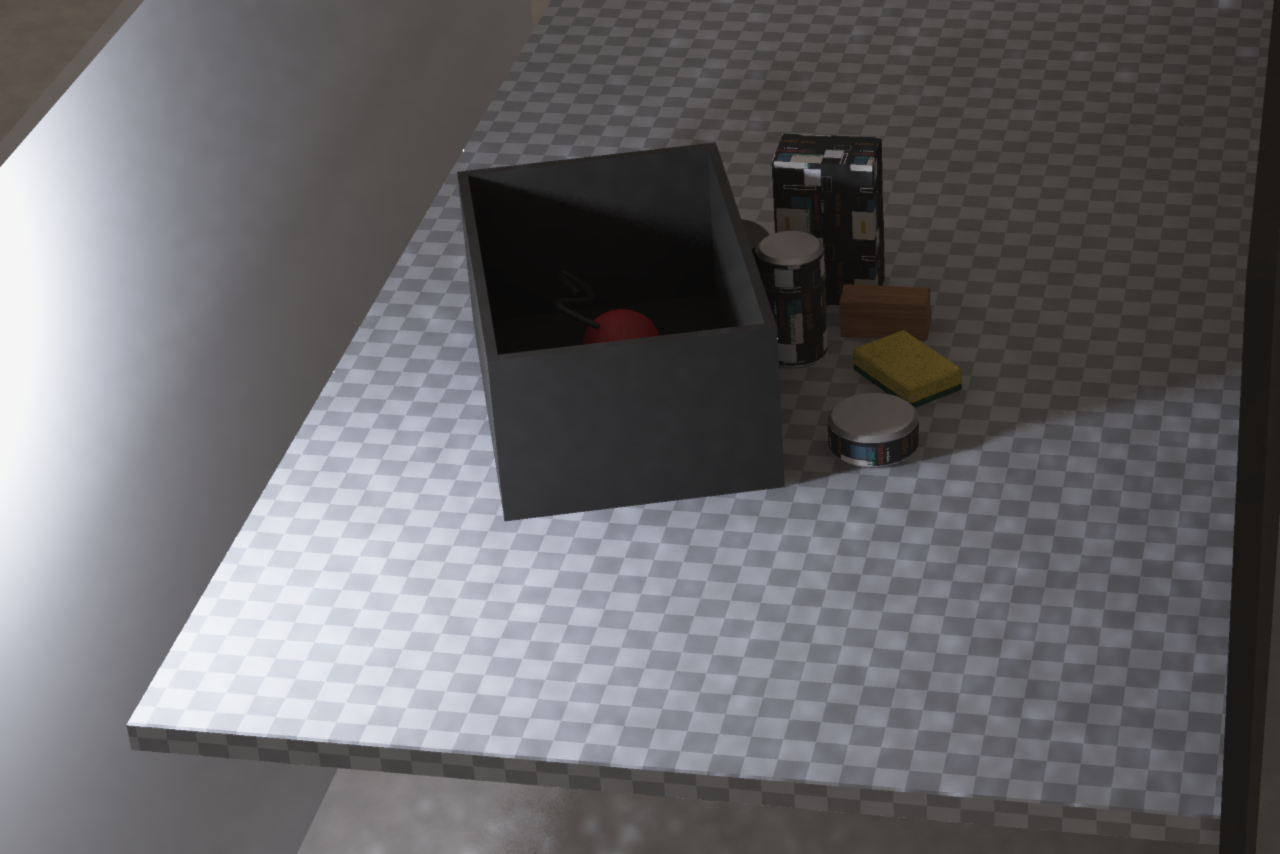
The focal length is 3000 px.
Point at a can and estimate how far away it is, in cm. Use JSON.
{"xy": [873, 430], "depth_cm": 277.1}
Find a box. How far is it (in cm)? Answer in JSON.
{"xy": [834, 203], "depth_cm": 298.2}
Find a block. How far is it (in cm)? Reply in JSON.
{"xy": [884, 311], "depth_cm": 296.3}
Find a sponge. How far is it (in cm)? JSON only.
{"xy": [907, 369], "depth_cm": 288.1}
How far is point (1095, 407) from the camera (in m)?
2.85
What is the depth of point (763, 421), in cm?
272.3
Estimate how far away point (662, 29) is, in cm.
364.8
